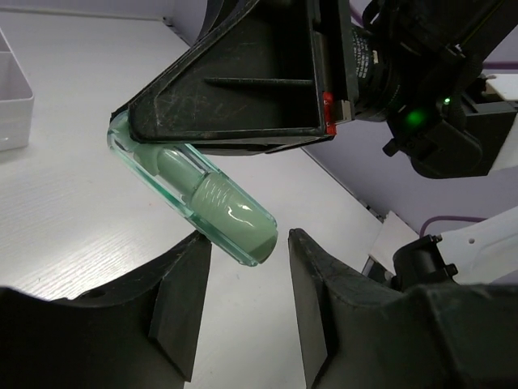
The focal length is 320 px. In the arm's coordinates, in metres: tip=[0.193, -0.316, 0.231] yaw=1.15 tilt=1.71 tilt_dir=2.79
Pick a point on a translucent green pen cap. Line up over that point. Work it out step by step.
Translucent green pen cap: at (220, 210)
Where the gripper would land: (138, 379)
Error right in the image ≈ -0.022 m (as if seen from straight overhead; perspective puts the point's pixel right of the landing spot)
Error up in the image ≈ -0.013 m (as if seen from straight overhead; perspective puts the point's pixel above the landing spot)
Image right, in the arm's axes = (cos(yaw), sin(yaw)) = (cos(1.15), sin(1.15)) = (0.408, 0.913)
Image up, in the arm's axes = (-sin(yaw), cos(yaw)) = (-0.913, 0.408)
Move = error right × image right + error up × image up = -0.022 × (0.408, 0.913) + (-0.013) × (-0.913, 0.408) = (0.003, -0.025) m
New position = tip + move = (0.193, -0.316) + (0.003, -0.025) = (0.196, -0.341) m
Distance to move = √(0.003² + (-0.025)²) = 0.025 m
Lined up before moving (within 0.02 m)? 0.025 ≥ 0.02, so no
